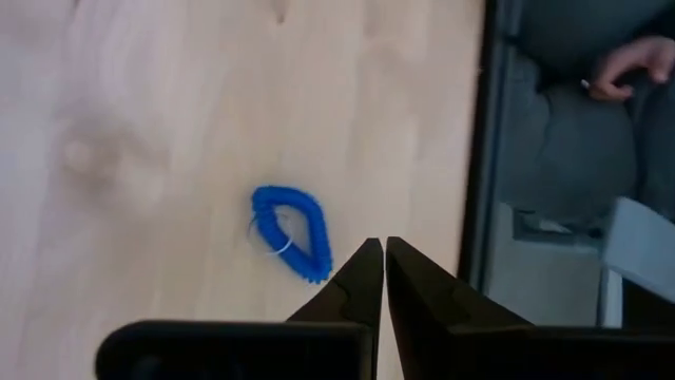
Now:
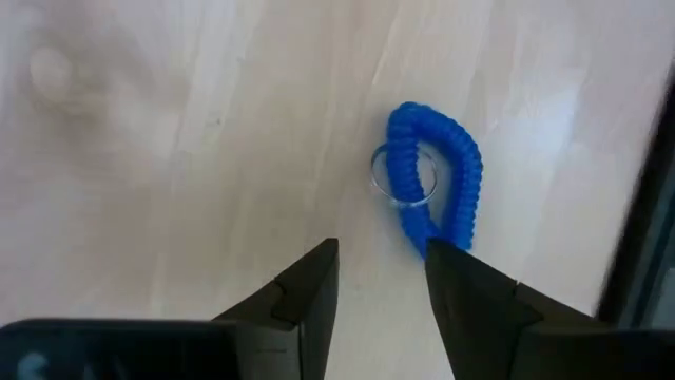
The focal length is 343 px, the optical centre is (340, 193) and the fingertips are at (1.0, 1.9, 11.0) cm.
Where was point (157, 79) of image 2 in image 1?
[149, 152]
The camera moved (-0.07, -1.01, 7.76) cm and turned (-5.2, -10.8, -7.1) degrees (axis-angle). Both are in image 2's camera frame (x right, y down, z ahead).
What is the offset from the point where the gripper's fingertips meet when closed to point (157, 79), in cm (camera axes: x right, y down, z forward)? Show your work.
In image 1: (149, 152)
Lens distortion: small
With the camera's turn undone = (149, 152) rotated by (5.2, 10.8, 7.1) degrees = (232, 106)
Shift in x = 232 - 157 = 75 px
Pixels from centre = 232 - 340 = -108 px
Depth = (focal length * move right - pixels from centre * move ahead) / shift = (343 * (-0.07) - (-108) * 7.76) / 75 = (-24.01 - (-838.08)) / 75 = 814.07 / 75 = 10.9 cm
Right of the camera = (x - centre x) * depth / focal length = (157 - 340) * 10.9 / 343 = -5.8 cm
Down from the camera = (y - centre y) * depth / focal length = (79 - 193) * 10.9 / 343 = -3.6 cm
Offset = (right, down, depth) - fingertips = (-5.8, -3.6, 10.9) - (1.0, 1.9, 11.0) = (-6.8, -5.5, -0.1) cm
Between the fingers? no
